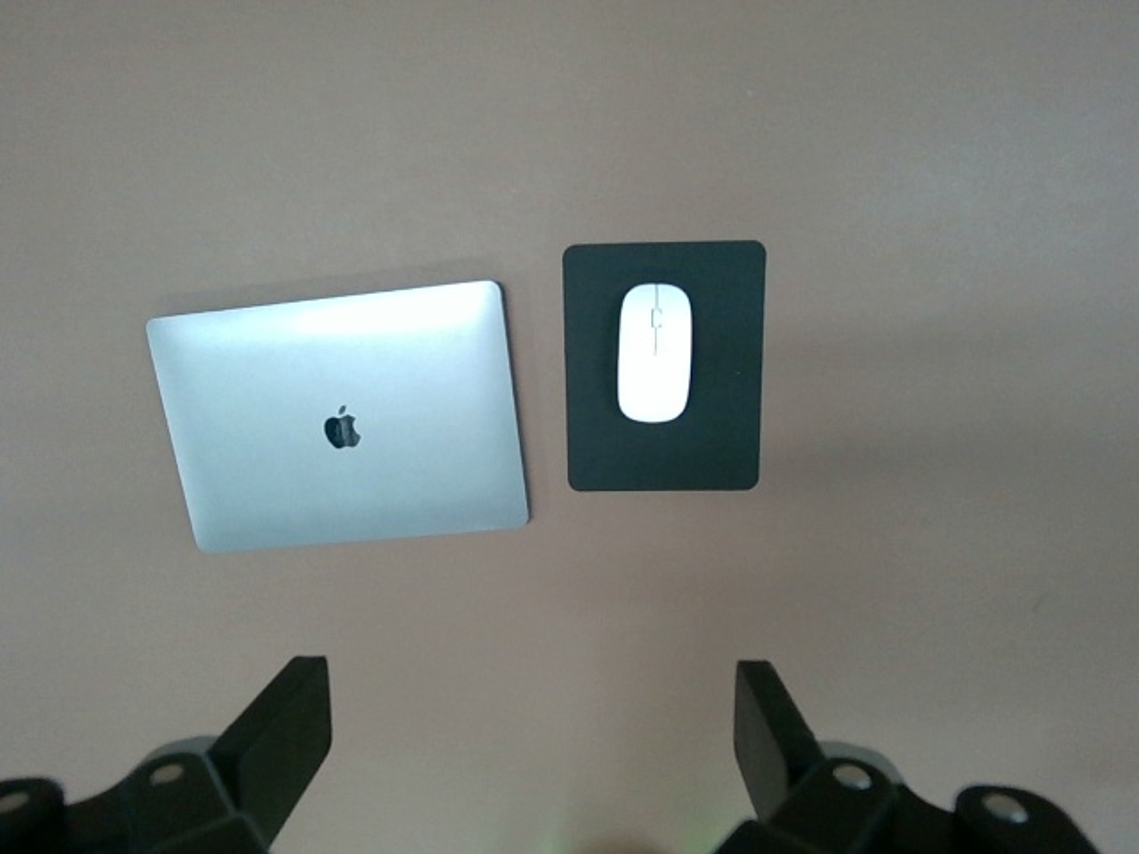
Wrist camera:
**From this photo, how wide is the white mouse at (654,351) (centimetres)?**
Probably around 5.9 centimetres.

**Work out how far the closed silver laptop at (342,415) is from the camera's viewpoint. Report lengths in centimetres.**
58.7 centimetres.

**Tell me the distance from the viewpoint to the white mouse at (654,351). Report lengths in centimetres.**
I'd estimate 55.1 centimetres.

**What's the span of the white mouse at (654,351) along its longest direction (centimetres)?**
It's about 11.2 centimetres long.

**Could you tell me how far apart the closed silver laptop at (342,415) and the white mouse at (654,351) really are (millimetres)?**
Looks like 268 millimetres.

